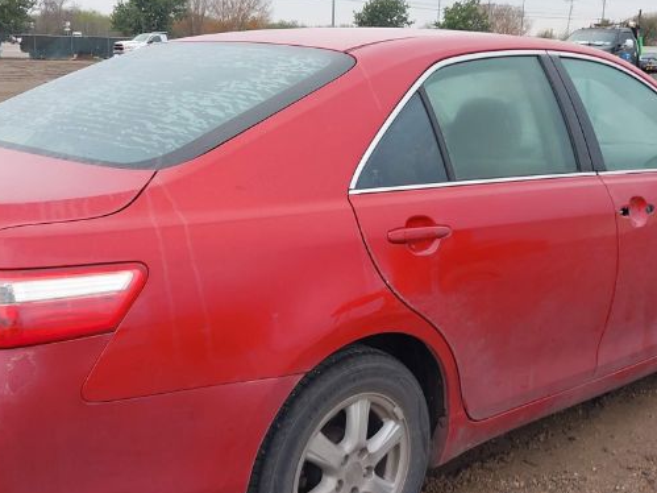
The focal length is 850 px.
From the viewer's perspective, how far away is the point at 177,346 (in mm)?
1919

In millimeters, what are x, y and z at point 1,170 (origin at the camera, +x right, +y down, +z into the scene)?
(-819, -189, 2138)

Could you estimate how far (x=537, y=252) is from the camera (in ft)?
9.16

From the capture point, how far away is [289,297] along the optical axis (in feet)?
6.93

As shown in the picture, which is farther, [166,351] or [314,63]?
[314,63]

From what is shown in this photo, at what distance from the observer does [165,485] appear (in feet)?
6.52

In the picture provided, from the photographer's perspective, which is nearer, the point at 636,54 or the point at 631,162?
the point at 631,162

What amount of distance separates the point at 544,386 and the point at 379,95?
1.19 metres

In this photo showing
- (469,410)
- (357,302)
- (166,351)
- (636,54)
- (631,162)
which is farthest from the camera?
(636,54)

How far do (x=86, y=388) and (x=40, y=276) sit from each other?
0.85 ft

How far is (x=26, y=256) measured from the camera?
1788 millimetres

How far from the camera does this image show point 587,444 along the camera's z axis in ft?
11.2

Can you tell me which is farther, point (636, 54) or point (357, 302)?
point (636, 54)

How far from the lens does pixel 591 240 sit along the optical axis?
2.98m

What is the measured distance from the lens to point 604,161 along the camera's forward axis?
10.5ft

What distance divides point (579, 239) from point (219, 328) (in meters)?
1.48

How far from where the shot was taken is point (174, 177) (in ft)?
6.75

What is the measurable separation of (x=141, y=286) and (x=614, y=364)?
2.06 meters

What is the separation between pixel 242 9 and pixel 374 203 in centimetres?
7914

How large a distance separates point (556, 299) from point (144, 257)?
154cm

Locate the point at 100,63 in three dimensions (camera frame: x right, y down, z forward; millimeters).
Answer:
(-852, -680, 3219)

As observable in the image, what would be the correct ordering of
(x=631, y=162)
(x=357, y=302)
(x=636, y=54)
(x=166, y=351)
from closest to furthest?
(x=166, y=351) → (x=357, y=302) → (x=631, y=162) → (x=636, y=54)

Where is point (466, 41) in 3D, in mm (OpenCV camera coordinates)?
(469, -693, 2965)
